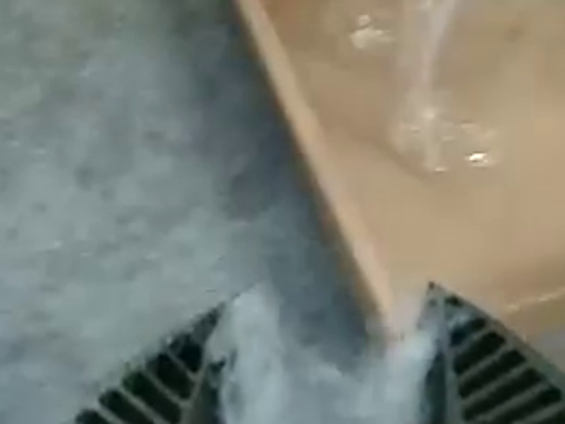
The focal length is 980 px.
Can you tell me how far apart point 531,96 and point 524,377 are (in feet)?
0.613

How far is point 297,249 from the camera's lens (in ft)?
0.909

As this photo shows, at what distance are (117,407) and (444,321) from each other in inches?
1.73

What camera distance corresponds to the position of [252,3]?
0.272m

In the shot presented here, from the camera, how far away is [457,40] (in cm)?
29.8

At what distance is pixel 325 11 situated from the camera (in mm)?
305

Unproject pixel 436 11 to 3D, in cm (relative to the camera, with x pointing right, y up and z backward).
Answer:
(4.7, 6.2, -30.0)

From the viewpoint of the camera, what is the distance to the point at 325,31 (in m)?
0.302

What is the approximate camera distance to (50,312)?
27.6cm

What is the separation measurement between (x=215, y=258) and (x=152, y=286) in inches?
0.76

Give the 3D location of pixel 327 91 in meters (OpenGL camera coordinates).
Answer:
(0.014, 0.036, -0.294)

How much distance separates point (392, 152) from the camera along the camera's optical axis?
285 millimetres

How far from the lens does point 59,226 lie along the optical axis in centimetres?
28.6

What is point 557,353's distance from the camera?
0.853 feet

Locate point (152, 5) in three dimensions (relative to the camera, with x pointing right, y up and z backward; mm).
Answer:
(-42, 67, -315)
